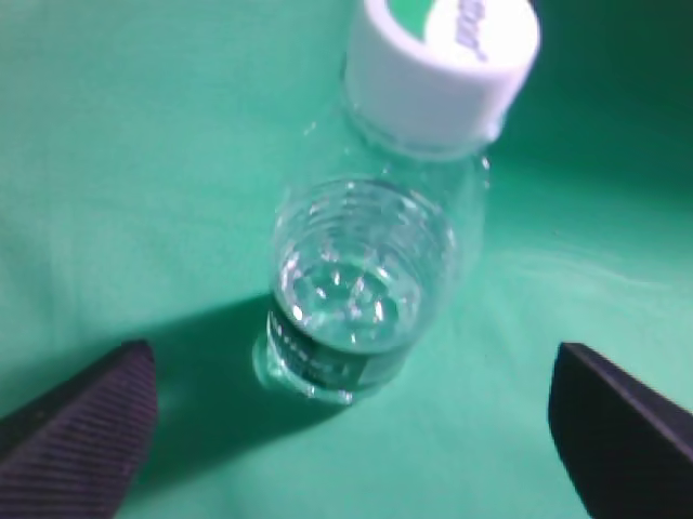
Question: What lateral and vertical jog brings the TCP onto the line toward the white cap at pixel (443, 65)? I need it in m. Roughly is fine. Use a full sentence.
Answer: The sideways and vertical offset from the gripper's axis to the white cap at pixel (443, 65) is 0.01m right and 0.07m up.

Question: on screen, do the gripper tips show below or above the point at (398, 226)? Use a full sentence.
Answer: The gripper tips appear below the point at (398, 226) in the camera image.

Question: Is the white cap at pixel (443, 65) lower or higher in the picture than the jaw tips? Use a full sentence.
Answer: The white cap at pixel (443, 65) is higher in the picture.

